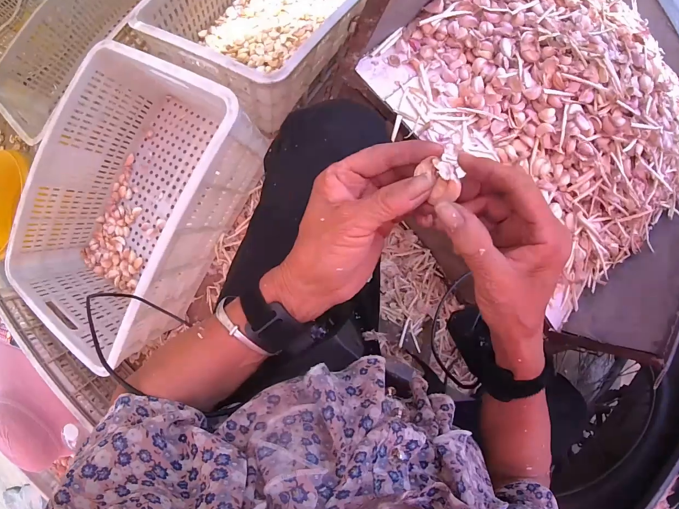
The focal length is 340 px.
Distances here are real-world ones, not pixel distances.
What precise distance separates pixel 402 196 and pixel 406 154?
0.097 feet

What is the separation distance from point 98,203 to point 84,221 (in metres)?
0.061

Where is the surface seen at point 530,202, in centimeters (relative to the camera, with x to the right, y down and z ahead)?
(10.8, -2.9, 16.6)

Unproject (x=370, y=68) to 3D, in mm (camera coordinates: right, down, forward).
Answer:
(48, -262, 424)

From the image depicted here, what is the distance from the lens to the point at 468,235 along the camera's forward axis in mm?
177

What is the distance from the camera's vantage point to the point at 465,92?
442 millimetres

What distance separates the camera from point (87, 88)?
446 millimetres

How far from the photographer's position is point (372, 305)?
381 millimetres

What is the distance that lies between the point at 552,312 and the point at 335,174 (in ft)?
1.630

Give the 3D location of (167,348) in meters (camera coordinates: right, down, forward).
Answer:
(-0.136, 0.076, 0.238)

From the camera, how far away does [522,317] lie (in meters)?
0.179

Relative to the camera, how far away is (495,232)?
0.220 m

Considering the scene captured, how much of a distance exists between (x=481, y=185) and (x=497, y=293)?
7.0 cm

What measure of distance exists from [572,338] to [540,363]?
0.390 meters

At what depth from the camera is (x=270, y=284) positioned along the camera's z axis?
227 millimetres

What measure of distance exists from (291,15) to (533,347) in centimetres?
87.4

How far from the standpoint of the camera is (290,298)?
0.732 ft

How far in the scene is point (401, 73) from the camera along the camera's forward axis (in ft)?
1.439
